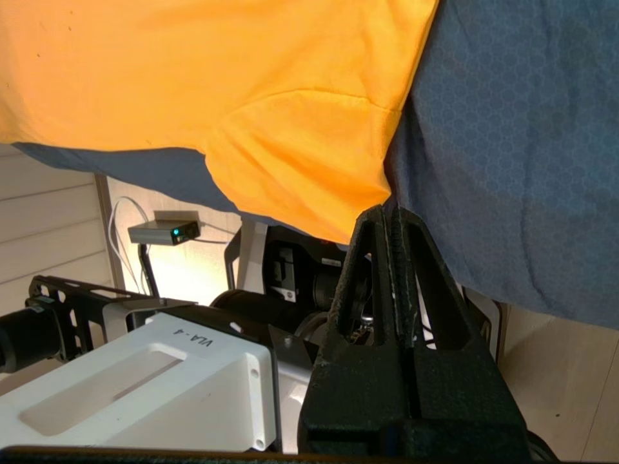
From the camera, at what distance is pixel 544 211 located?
0.219 meters

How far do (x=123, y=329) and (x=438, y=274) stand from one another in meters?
0.574

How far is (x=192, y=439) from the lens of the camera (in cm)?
42.1

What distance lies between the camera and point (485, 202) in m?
0.234

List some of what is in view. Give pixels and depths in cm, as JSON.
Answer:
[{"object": "sleeve", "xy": [298, 148], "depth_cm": 29.2}]

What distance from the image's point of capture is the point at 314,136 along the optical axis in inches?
11.06

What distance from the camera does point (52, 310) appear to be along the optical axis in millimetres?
671

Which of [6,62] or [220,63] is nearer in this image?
[220,63]

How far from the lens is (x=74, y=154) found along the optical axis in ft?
1.761

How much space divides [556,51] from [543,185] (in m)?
0.068

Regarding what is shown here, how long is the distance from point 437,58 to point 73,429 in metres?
0.402

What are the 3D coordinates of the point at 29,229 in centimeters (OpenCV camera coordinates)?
(-86.9, -0.9, 137.2)

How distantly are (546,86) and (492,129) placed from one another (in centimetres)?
3.3

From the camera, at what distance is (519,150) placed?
8.46 inches

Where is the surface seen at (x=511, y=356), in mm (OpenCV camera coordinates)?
(417, 258, 817)

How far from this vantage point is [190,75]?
0.340 m

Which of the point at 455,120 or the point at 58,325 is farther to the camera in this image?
the point at 58,325

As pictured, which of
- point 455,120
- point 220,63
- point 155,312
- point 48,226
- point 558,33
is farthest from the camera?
point 48,226
